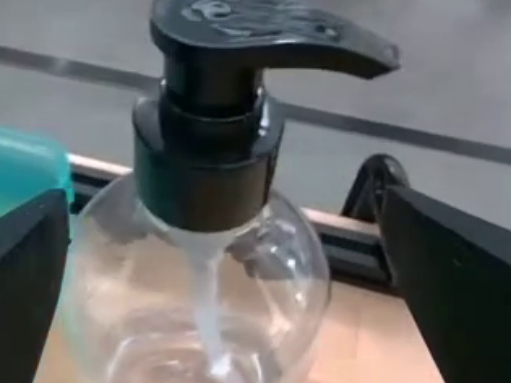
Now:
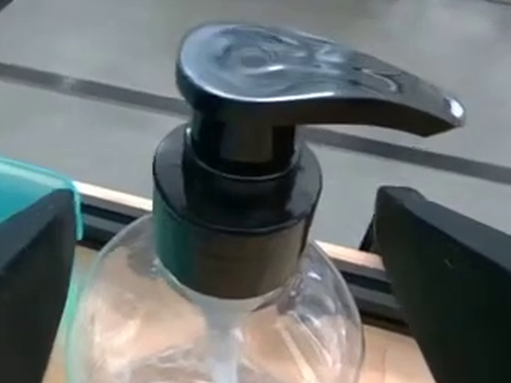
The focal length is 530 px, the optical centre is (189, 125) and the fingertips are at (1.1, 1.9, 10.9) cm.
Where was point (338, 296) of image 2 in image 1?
[309, 247]
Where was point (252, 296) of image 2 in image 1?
[224, 229]
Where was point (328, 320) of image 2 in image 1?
[296, 261]
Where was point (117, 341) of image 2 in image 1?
[108, 291]
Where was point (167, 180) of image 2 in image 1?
[146, 127]
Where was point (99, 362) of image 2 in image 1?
[93, 310]
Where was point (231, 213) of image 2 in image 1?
[203, 153]
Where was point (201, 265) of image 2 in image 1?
[178, 201]
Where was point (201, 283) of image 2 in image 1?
[179, 218]
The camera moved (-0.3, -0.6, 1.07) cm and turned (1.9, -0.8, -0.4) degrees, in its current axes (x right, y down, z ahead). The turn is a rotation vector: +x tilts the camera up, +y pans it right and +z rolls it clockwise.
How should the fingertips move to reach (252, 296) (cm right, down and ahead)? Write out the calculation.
Match in image 1: (224, 229)
Lens distortion: small
Without the rotation = (224, 229) rotated by (-1.9, 0.8, 0.4) degrees = (231, 248)
Shift in y = 248 - 296 = -48 px
Pixels from centre = 248 - 125 = 123 px
Depth = (focal length * move down - pixels from centre * move ahead) / shift = (530 * (-0.6) - 123 * 1.07) / (-48) = (-318 - 131.61) / (-48) = -449.61 / (-48) = 9.4 cm
Right of the camera = (x - centre x) * depth / focal length = (252 - 189) * 9.4 / 530 = 1.1 cm
Down from the camera = (y - centre y) * depth / focal length = (296 - 125) * 9.4 / 530 = 3.0 cm
From the fingertips = (right, down, depth) - fingertips = (1.1, 3.0, 9.4) - (1.1, 1.9, 10.9) = (0.0, 1.1, -1.5) cm
If I closed now, would that point be between the fingertips? yes
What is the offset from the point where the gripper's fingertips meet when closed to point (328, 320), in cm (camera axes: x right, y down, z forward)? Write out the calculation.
Match in image 1: (296, 261)
Lens distortion: small
Without the rotation = (296, 261) rotated by (-1.9, 0.8, 0.4) degrees = (304, 281)
Shift in y = 281 - 320 = -39 px
Pixels from centre = 281 - 125 = 156 px
Depth = (focal length * move down - pixels from centre * move ahead) / shift = (530 * (-0.6) - 156 * 1.07) / (-39) = (-318 - 166.92) / (-39) = -484.92 / (-39) = 12.4 cm
Right of the camera = (x - centre x) * depth / focal length = (328 - 189) * 12.4 / 530 = 3.3 cm
Down from the camera = (y - centre y) * depth / focal length = (320 - 125) * 12.4 / 530 = 4.6 cm
From the fingertips = (right, down, depth) - fingertips = (3.3, 4.6, 12.4) - (1.1, 1.9, 10.9) = (2.2, 2.7, 1.5) cm
If I closed now, would that point be between the fingertips? no
